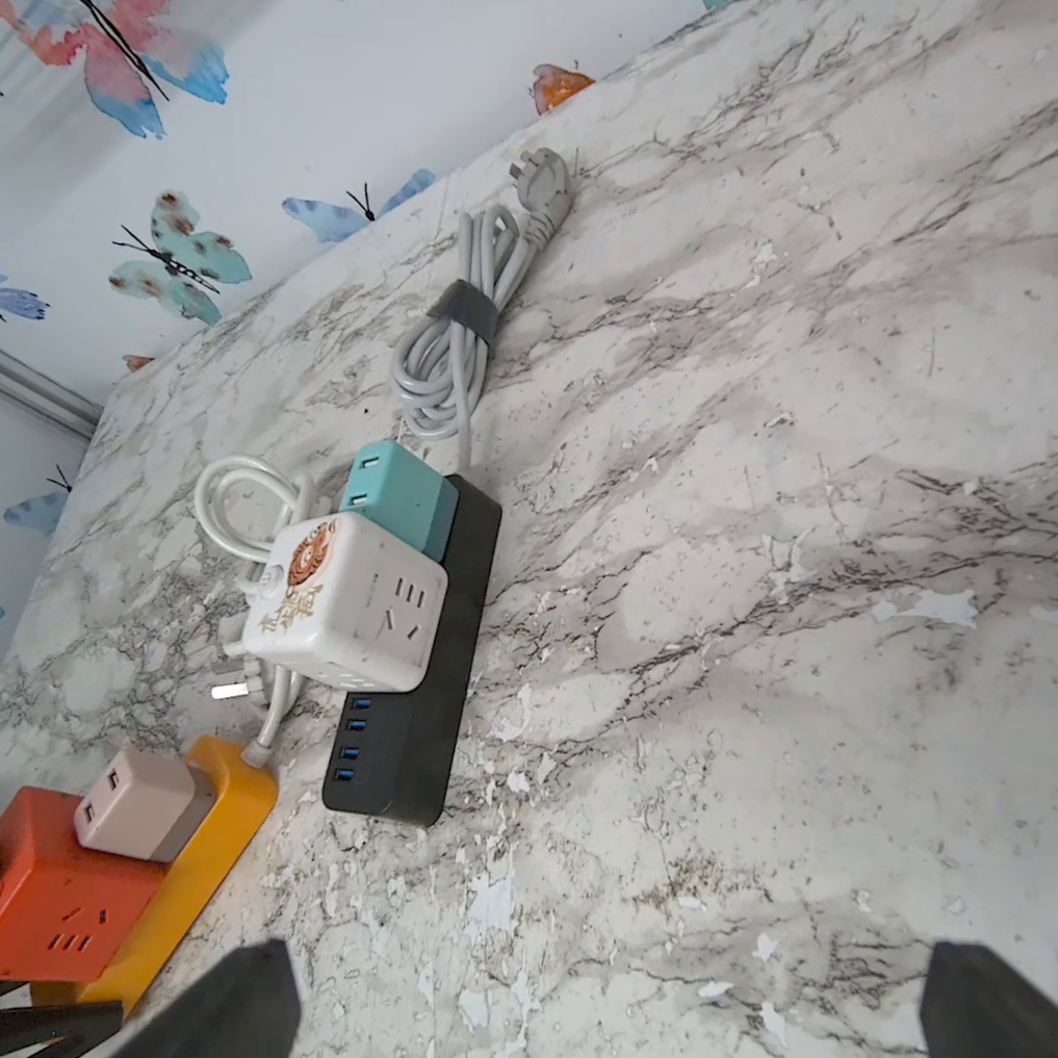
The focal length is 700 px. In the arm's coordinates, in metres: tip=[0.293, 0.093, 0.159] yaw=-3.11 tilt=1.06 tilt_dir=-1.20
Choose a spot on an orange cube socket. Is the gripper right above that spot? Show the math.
Orange cube socket: pixel (66, 900)
Where the gripper would land: (854, 1000)
Gap right in the image ≈ -0.338 m
Gap up in the image ≈ 0.036 m
Image right, in the arm's axes = (cos(yaw), sin(yaw)) = (cos(-3.11), sin(-3.11)) = (-1.000, -0.032)
Image up, in the arm's axes = (-sin(yaw), cos(yaw)) = (0.032, -1.000)
Move = gap right × image right + gap up × image up = -0.338 × (-1.000, -0.032) + 0.036 × (0.032, -1.000) = (0.339, -0.025) m
Target = tip + move = (0.293, 0.093) + (0.339, -0.025) = (0.632, 0.068) m
Length of the move = √(0.339² + (-0.025)²) = 0.340 m
Lined up (within 0.02 m)? 0.340 ≥ 0.02, so no
